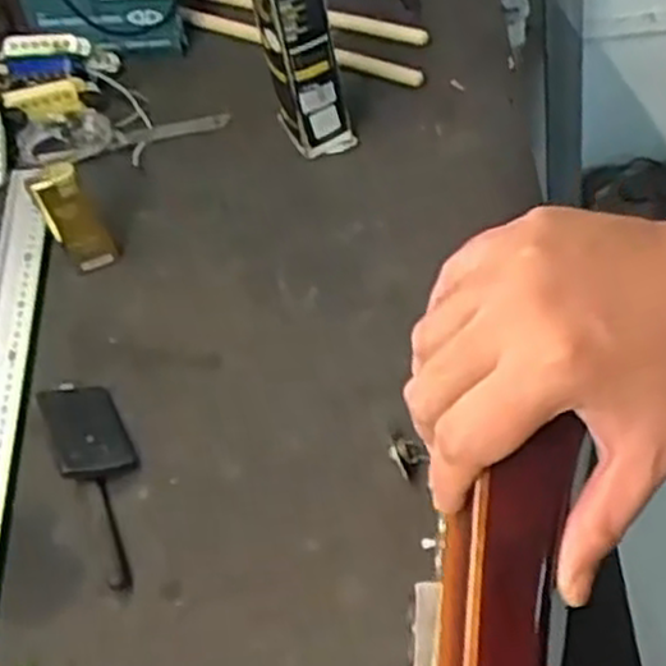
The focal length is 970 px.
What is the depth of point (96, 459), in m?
0.687
